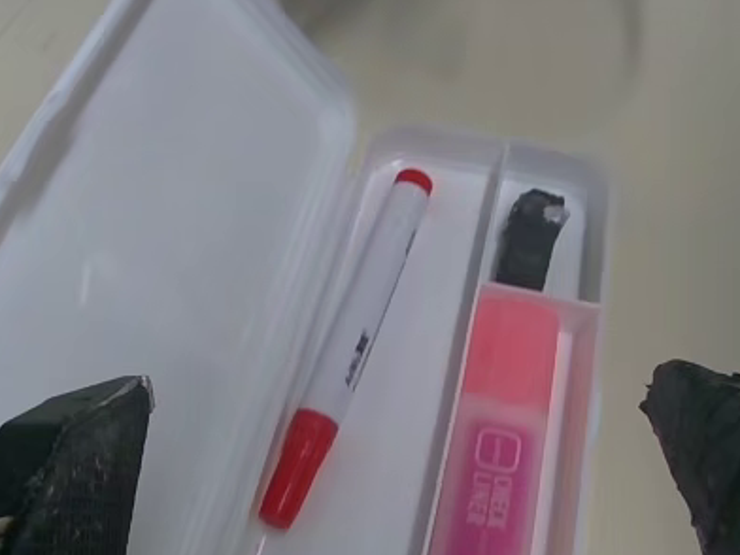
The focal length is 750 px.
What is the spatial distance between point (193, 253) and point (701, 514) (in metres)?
0.151

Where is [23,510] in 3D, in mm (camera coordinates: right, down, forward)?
(-30, 20, 63)

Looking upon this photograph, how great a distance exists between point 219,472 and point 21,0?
24.9 centimetres

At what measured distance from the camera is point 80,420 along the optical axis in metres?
0.077

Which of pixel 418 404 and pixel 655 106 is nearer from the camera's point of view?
pixel 418 404

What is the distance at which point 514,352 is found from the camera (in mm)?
225

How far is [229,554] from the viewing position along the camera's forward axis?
0.633 feet

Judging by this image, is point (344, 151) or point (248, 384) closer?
point (248, 384)

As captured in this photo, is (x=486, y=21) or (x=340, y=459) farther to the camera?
(x=486, y=21)

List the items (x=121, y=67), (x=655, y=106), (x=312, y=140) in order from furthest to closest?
(x=655, y=106) > (x=312, y=140) > (x=121, y=67)

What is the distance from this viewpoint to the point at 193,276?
8.04 inches

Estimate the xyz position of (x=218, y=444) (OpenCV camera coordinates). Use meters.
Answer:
(-0.042, 0.047, 0.204)

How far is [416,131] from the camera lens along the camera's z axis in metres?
0.282

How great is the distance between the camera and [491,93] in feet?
0.983

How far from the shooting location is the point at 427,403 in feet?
0.722

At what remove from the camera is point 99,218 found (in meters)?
0.182

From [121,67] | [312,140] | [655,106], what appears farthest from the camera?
[655,106]

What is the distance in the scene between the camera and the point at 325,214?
25.2 centimetres

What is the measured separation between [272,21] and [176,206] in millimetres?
79

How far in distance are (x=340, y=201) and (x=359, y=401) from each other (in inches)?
2.90

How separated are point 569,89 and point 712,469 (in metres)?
0.239

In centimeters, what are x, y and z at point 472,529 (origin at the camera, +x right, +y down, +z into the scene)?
(2.7, 6.7, 19.3)

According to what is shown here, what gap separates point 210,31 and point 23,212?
0.283ft
